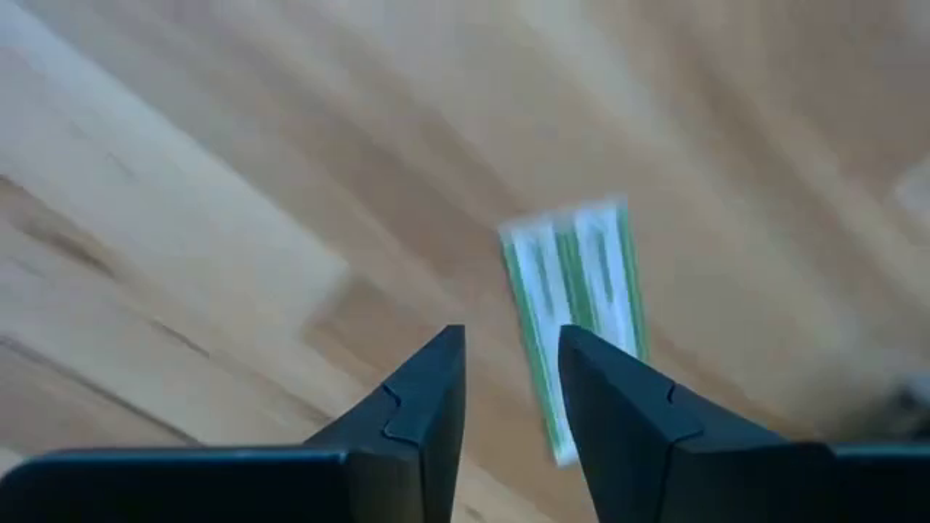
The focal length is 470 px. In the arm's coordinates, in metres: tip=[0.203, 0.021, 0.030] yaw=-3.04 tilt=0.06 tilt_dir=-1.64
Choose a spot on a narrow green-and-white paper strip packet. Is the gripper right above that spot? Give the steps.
Narrow green-and-white paper strip packet: pixel (570, 256)
Spot straight below the gripper: (506, 278)
Error right in the image ≈ 0.021 m
Error up in the image ≈ 0.007 m
Image right, in the arm's axes = (cos(yaw), sin(yaw)) = (cos(-3.04), sin(-3.04)) = (-0.995, -0.101)
Image up, in the arm's axes = (-sin(yaw), cos(yaw)) = (0.101, -0.995)
Move = error right · image right + error up · image up = 0.021 · (-0.995, -0.101) + 0.007 · (0.101, -0.995) = (-0.020, -0.009) m
New position = tip + move = (0.203, 0.021) + (-0.020, -0.009) = (0.183, 0.012) m
Distance to move = √((-0.020)² + (-0.009)²) = 0.022 m
Lined up (within 0.02 m)? 0.022 ≥ 0.02, so no
